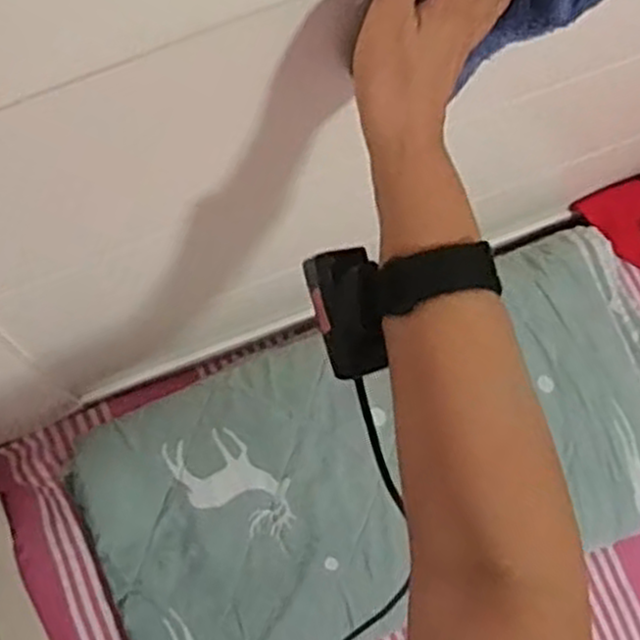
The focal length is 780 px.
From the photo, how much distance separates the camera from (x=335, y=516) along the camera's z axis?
0.754 metres

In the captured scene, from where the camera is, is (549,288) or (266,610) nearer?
(266,610)

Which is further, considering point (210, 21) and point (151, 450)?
point (151, 450)

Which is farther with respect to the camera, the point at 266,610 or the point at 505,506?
the point at 266,610

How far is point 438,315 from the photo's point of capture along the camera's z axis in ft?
1.184

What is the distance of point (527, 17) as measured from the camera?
47.2cm

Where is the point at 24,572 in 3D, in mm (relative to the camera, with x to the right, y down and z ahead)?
(-303, 259, 796)

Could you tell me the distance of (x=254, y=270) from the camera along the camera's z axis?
0.675 meters

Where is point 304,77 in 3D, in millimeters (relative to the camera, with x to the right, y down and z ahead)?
(-10, -149, 477)

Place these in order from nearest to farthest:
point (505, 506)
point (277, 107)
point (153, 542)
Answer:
point (505, 506) < point (277, 107) < point (153, 542)

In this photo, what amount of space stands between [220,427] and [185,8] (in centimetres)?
43.9

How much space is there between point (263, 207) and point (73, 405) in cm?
34.9

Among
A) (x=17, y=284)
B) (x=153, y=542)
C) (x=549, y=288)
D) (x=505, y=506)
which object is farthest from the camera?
(x=549, y=288)

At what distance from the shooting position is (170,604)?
72.6 centimetres

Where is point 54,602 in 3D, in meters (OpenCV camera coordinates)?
(-0.269, 0.286, 0.788)

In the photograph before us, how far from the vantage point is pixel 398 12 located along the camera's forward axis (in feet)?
1.270

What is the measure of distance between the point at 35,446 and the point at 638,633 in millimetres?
666

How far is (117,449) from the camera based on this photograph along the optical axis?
0.742 metres

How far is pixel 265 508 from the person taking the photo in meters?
0.745

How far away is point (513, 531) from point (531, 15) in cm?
31.1

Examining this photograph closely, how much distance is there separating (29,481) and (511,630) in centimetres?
62.1

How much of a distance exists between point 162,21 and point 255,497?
474mm

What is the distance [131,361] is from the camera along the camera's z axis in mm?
744
